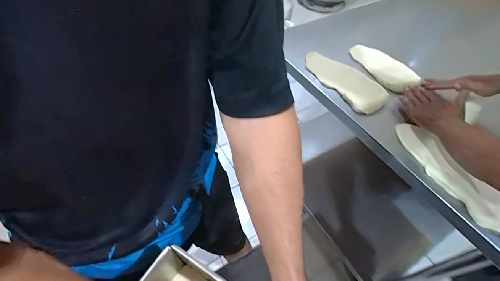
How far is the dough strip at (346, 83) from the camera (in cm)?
80.0
